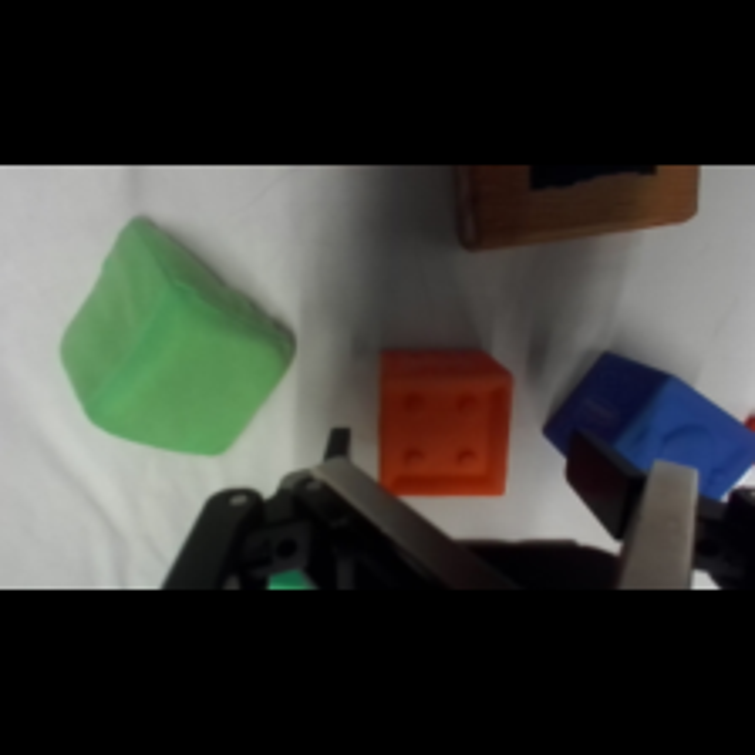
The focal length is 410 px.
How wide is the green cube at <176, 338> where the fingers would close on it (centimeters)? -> Something like 9.3 cm.
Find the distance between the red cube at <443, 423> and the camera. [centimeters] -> Its depth is about 17.4 cm.
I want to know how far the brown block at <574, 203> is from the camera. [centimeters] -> That's 16.3 cm.
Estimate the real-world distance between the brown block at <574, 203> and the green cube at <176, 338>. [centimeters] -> Best guess: 17.0 cm.
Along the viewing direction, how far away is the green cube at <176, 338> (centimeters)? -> Somewhere near 16.8 cm.
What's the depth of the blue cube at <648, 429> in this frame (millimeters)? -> Its depth is about 173 mm.
